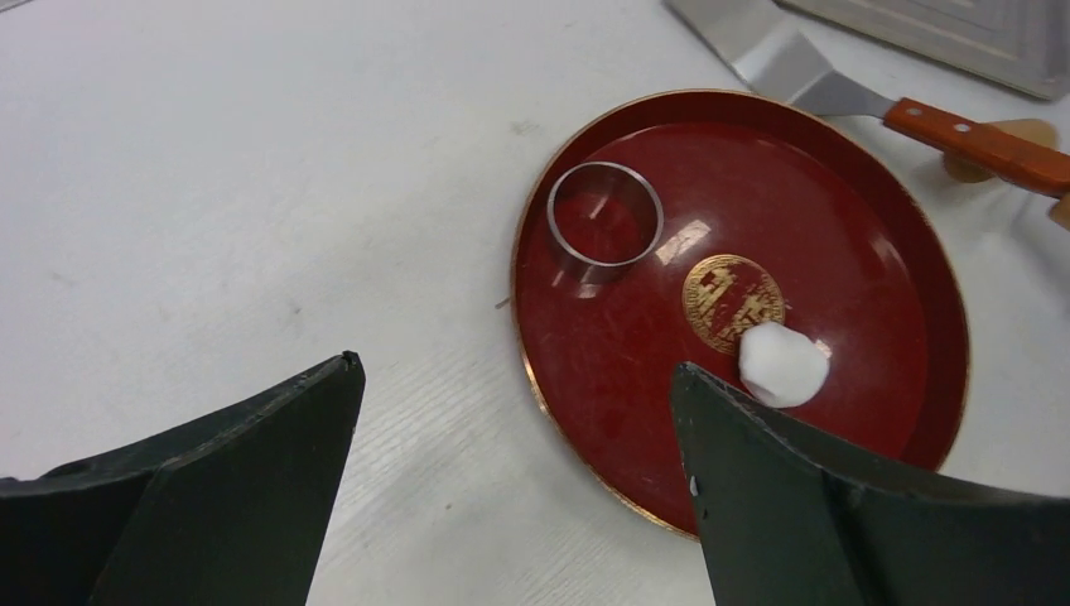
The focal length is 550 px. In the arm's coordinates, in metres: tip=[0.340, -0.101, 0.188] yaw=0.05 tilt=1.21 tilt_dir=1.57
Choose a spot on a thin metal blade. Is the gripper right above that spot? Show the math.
Thin metal blade: at (748, 30)
Where the gripper would land: (482, 435)
Error right in the picture ~ 0.202 m
Error up in the picture ~ 0.323 m
Picture right, in the arm's axes = (cos(yaw), sin(yaw)) = (cos(0.05), sin(0.05)) = (0.999, 0.050)
Picture up, in the arm's axes = (-sin(yaw), cos(yaw)) = (-0.050, 0.999)
Move = error right * picture right + error up * picture up = 0.202 * (0.999, 0.050) + 0.323 * (-0.050, 0.999) = (0.186, 0.333) m
New position = tip + move = (0.340, -0.101) + (0.186, 0.333) = (0.526, 0.232) m
Length of the move = sqrt(0.186**2 + 0.333**2) = 0.381 m
Lined up (within 0.02 m)? 0.381 >= 0.02, so no
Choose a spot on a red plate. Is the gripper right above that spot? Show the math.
Red plate: at (796, 240)
Where the gripper would land: (482, 435)
Error right in the picture ~ 0.216 m
Error up in the picture ~ 0.138 m
Picture right, in the arm's axes = (cos(yaw), sin(yaw)) = (cos(0.05), sin(0.05)) = (0.999, 0.050)
Picture up, in the arm's axes = (-sin(yaw), cos(yaw)) = (-0.050, 0.999)
Move = error right * picture right + error up * picture up = 0.216 * (0.999, 0.050) + 0.138 * (-0.050, 0.999) = (0.209, 0.149) m
New position = tip + move = (0.340, -0.101) + (0.209, 0.149) = (0.549, 0.048) m
Length of the move = sqrt(0.209**2 + 0.149**2) = 0.257 m
Lined up (within 0.02 m)? 0.257 >= 0.02, so no
